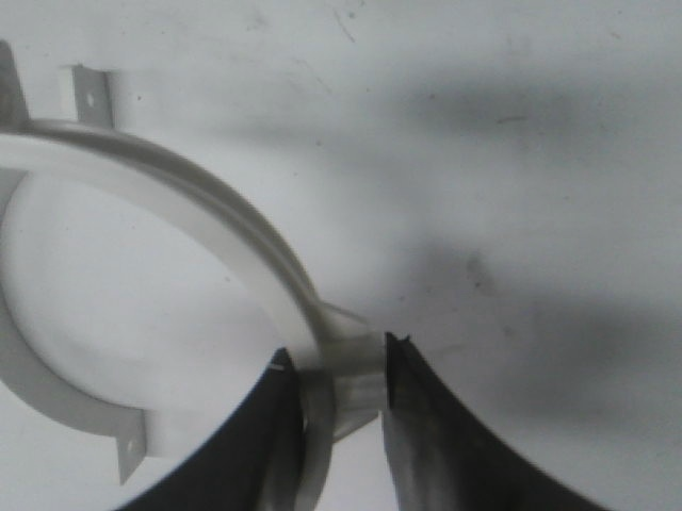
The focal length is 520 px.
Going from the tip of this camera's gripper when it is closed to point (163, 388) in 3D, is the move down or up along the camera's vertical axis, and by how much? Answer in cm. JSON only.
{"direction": "down", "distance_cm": 2.5}

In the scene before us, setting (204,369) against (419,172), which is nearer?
(419,172)

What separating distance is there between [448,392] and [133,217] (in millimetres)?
149

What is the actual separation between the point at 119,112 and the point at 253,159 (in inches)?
2.04

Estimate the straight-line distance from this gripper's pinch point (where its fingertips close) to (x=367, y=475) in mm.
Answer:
106

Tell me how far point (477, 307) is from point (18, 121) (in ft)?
0.491

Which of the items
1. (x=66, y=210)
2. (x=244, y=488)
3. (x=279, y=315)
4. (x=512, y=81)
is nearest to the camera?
(x=244, y=488)

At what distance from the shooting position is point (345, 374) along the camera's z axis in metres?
0.107

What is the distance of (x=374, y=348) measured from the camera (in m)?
0.107

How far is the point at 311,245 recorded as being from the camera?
19.2cm

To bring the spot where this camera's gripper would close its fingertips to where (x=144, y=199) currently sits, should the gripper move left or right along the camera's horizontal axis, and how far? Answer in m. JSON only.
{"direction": "left", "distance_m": 0.037}

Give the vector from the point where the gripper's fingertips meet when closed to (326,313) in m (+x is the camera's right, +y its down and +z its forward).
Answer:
(-0.005, -0.017, -0.007)

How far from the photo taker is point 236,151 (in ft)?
0.624

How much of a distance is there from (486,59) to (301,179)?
0.075m

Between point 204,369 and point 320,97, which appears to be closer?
point 320,97

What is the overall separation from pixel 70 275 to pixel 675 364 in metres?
0.224

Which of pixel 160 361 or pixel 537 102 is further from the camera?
pixel 160 361

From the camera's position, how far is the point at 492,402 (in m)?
0.194

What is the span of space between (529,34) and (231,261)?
132mm

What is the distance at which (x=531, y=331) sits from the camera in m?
0.188

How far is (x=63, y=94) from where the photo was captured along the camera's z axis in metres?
0.175

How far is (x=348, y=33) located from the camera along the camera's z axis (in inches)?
7.06

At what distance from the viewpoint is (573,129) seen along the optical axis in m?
0.176

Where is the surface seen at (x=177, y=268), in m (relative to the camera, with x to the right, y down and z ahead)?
(-0.061, 0.010, 0.200)

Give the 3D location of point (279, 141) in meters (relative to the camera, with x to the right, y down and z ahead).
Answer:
(-0.021, -0.037, 0.188)

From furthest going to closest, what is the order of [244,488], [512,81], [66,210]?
[66,210]
[512,81]
[244,488]

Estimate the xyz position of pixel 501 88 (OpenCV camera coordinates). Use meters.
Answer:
(0.055, -0.052, 0.176)
